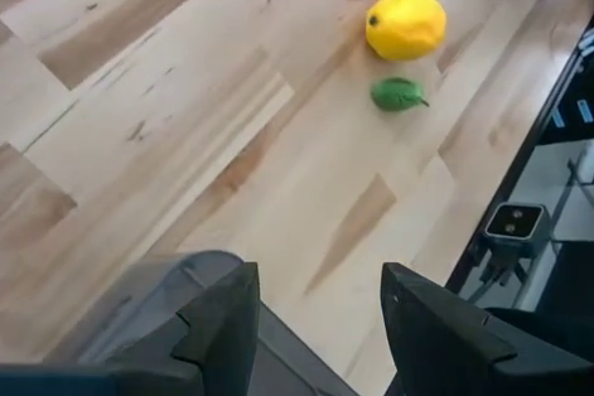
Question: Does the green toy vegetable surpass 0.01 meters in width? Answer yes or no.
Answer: yes

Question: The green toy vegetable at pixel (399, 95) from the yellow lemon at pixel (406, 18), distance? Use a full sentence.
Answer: The 3D distance between the green toy vegetable at pixel (399, 95) and the yellow lemon at pixel (406, 18) comes to 0.055 meters.

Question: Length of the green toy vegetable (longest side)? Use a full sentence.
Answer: The longest side of the green toy vegetable is approximately 0.040 meters.

